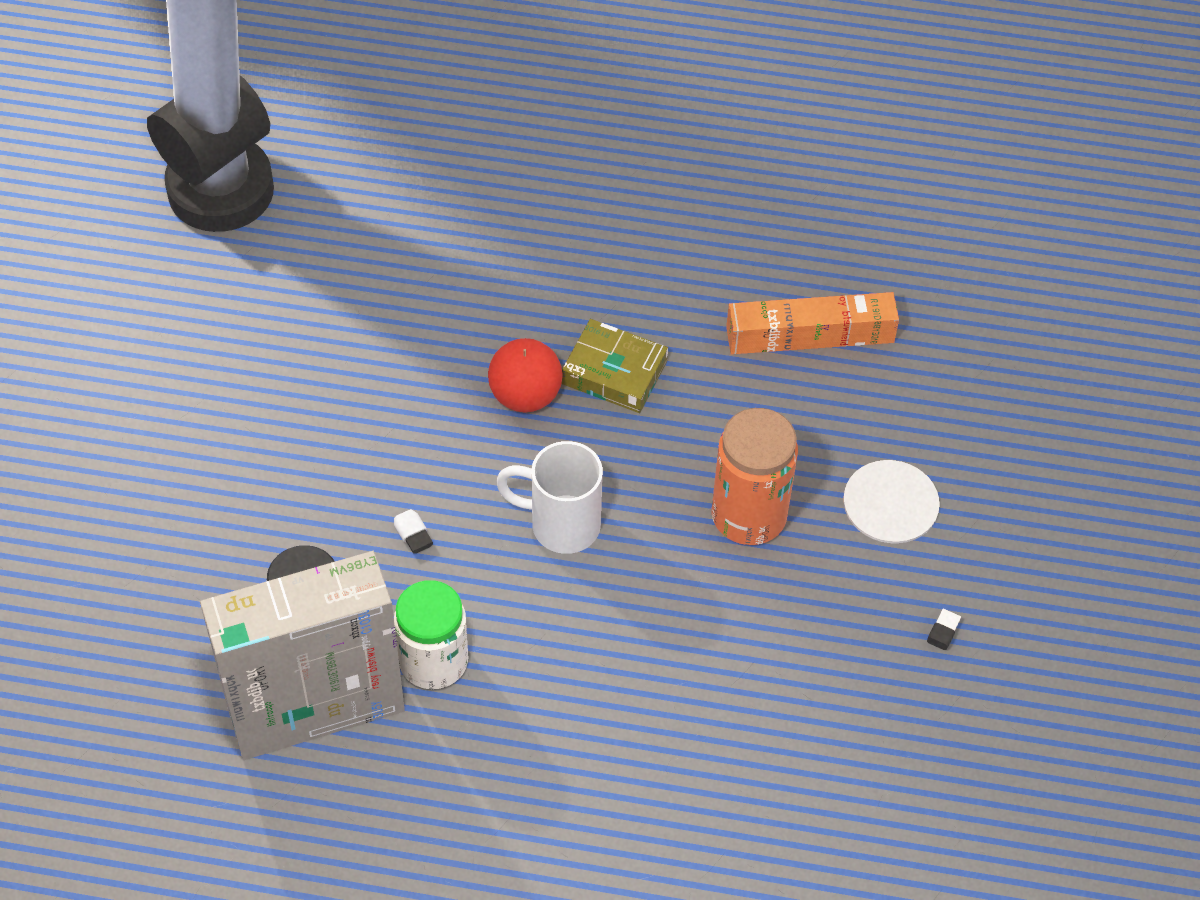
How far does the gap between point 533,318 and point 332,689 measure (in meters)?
0.525

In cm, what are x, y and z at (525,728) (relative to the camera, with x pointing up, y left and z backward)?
(-26.5, 7.1, -219.7)

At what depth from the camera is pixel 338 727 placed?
2.184 m

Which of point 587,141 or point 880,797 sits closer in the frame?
point 880,797

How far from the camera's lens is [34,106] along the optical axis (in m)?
2.606

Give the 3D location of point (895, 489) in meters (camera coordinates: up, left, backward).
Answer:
(-0.040, -0.300, -2.345)

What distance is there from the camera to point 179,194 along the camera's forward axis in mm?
2496

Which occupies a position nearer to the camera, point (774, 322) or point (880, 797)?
point (880, 797)

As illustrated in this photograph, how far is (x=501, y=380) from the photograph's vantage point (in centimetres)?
234.6

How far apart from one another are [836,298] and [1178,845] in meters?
0.663

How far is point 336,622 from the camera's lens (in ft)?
6.626

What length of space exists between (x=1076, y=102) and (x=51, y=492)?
122.2cm

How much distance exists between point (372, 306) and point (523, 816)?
61.1 cm

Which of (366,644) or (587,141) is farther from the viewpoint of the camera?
(587,141)

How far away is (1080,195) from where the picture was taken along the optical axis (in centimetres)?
256.3

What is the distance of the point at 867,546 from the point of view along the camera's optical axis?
2312mm

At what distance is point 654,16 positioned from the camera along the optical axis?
269.8 centimetres

